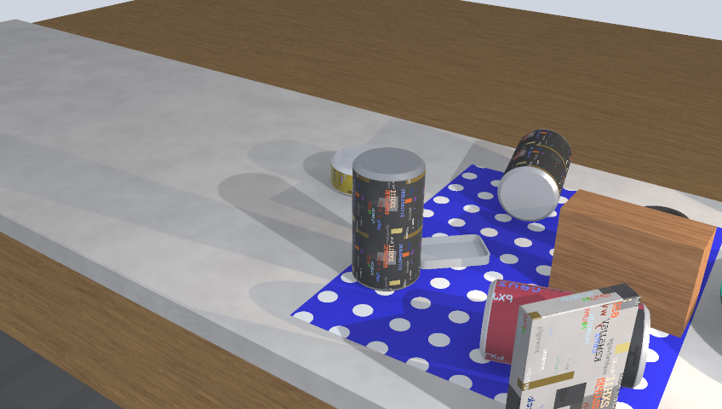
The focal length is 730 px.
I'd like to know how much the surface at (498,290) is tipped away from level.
About 10 deg.
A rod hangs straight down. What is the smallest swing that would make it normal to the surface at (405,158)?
About 0 deg.
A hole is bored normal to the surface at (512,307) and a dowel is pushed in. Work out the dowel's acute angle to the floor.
About 58 deg.
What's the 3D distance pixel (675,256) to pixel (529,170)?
About 0.21 m.
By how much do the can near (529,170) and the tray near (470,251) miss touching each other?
About 0.06 m.
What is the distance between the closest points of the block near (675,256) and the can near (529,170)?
About 0.08 m.
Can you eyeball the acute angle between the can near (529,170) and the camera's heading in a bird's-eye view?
About 21 deg.
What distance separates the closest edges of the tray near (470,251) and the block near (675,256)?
About 0.07 m.
